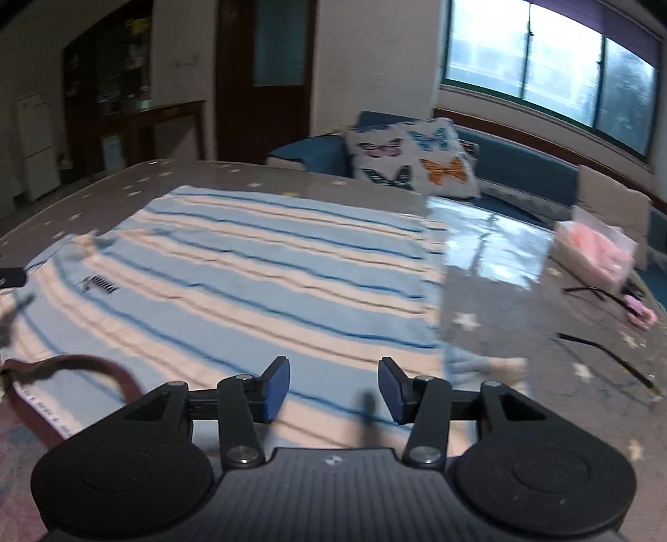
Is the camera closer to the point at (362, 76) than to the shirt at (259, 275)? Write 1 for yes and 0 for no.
0

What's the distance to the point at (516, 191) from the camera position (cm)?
144.5

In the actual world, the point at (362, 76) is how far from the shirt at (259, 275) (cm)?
185.6

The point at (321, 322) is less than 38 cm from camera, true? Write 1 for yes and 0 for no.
1

